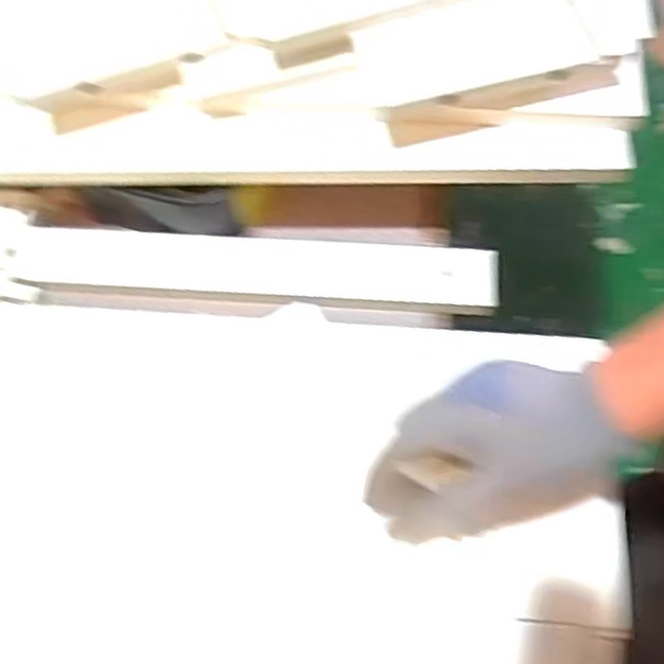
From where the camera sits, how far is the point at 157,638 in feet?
1.707

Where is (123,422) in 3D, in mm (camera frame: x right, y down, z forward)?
(-157, 68, 571)

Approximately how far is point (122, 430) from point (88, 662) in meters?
0.159

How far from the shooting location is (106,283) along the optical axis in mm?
617

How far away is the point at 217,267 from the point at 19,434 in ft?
0.651

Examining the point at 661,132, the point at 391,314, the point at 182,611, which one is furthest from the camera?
the point at 661,132

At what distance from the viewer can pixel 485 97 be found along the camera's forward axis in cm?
53.9

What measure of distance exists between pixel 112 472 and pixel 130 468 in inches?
0.54

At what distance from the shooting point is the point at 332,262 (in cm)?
61.6

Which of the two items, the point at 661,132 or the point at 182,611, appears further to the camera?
the point at 661,132

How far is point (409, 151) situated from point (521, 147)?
0.270ft

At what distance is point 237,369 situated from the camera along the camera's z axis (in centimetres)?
56.5

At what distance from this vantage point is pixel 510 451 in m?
0.414

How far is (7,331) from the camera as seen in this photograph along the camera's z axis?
0.591 metres

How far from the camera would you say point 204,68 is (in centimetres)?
56.0

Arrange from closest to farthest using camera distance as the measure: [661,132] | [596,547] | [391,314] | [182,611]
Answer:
[596,547]
[182,611]
[391,314]
[661,132]

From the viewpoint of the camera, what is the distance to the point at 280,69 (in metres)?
0.558

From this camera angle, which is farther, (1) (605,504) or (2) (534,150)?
(2) (534,150)

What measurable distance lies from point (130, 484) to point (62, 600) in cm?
9.0

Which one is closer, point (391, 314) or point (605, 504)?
point (605, 504)

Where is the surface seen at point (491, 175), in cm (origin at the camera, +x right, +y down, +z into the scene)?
(11.9, -11.6, 56.8)

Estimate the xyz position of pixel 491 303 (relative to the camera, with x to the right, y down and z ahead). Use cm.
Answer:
(12.5, -2.2, 60.0)

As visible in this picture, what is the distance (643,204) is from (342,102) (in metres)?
1.195
